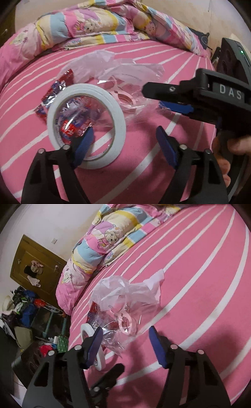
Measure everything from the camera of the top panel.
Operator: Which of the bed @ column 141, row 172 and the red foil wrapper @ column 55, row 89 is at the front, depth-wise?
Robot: bed
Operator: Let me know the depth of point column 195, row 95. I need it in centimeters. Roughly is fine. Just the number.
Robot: 5
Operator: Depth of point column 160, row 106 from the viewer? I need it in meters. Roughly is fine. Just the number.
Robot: 0.16
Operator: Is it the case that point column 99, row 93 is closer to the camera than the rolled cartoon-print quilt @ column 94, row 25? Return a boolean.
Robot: true
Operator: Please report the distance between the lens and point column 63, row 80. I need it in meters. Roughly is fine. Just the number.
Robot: 0.15
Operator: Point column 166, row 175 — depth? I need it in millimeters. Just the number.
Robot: 97
